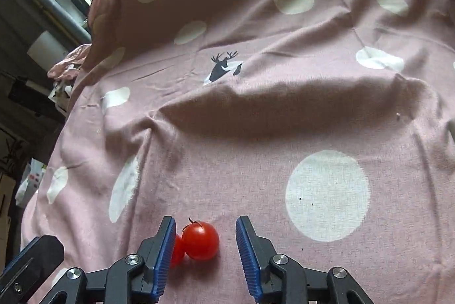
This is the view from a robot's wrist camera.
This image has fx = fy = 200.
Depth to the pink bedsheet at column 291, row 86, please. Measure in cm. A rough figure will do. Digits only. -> 14
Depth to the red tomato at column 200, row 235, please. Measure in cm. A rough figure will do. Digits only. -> 13
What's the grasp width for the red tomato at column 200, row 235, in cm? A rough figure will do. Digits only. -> 3
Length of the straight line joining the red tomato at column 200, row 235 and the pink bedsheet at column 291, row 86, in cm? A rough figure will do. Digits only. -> 13
